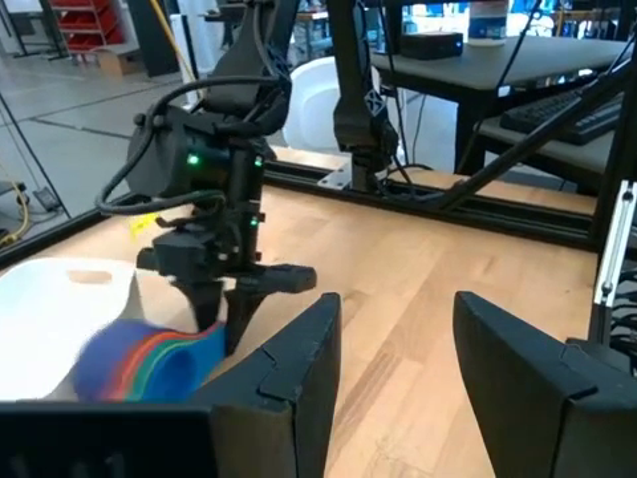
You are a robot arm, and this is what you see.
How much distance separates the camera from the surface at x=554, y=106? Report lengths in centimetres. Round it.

Depth: 77 cm.

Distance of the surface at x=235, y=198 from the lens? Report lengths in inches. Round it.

15 in.

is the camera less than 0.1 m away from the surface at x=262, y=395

Yes.

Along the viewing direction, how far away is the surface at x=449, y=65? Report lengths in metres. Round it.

0.96 m.

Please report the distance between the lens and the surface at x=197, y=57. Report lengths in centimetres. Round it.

It's roughly 439 cm from the lens.

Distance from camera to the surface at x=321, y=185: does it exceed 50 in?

No.

